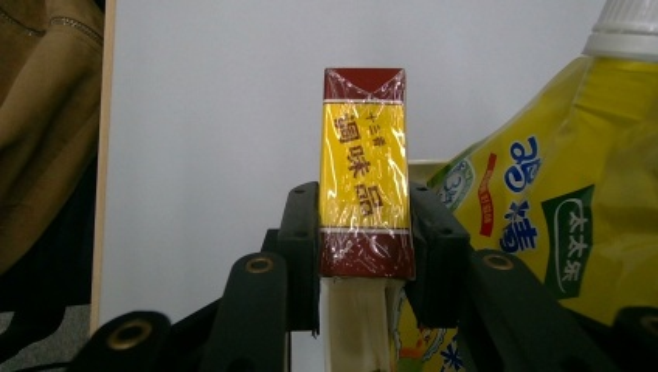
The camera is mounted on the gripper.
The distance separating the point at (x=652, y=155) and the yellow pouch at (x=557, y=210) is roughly 3 centimeters.
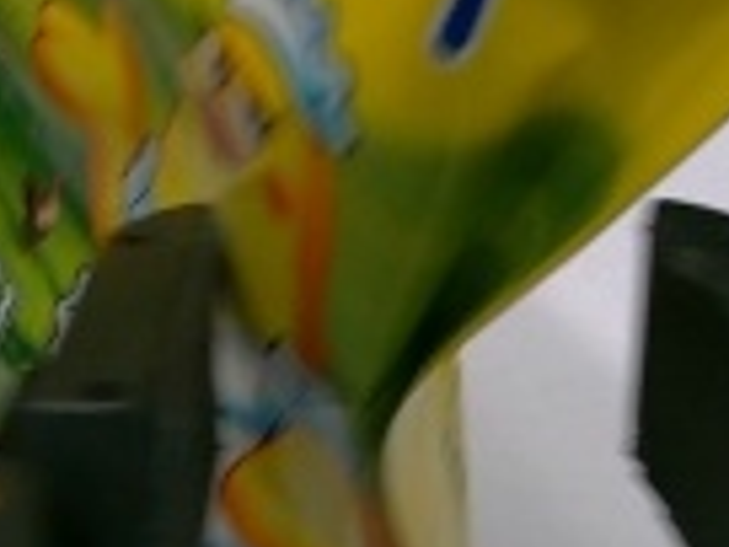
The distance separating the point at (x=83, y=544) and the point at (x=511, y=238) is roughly 4 centimeters.
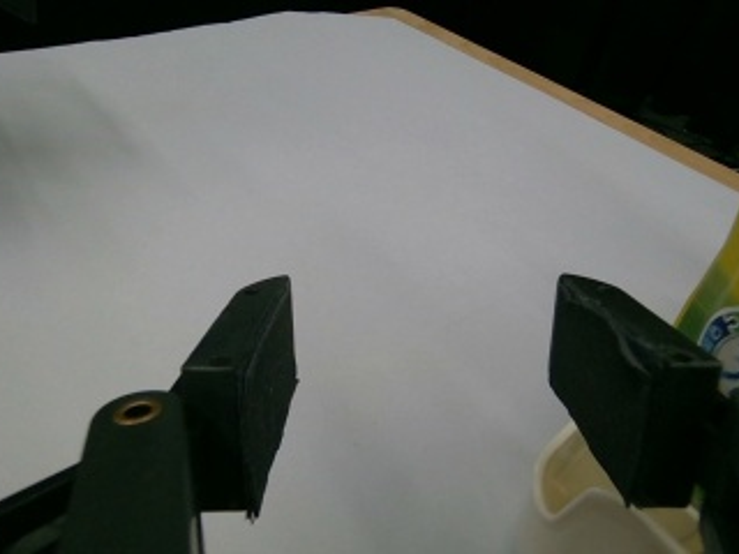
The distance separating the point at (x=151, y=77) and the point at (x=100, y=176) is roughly 16 centimeters.
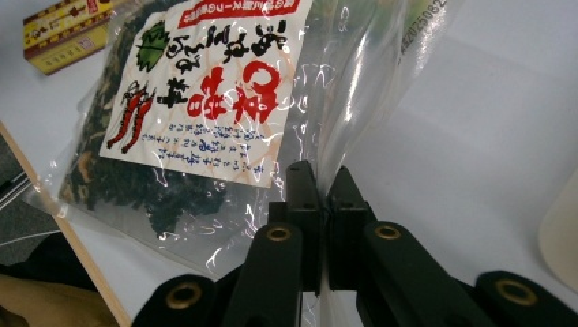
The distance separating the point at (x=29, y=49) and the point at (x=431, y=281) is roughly 35 centimeters.
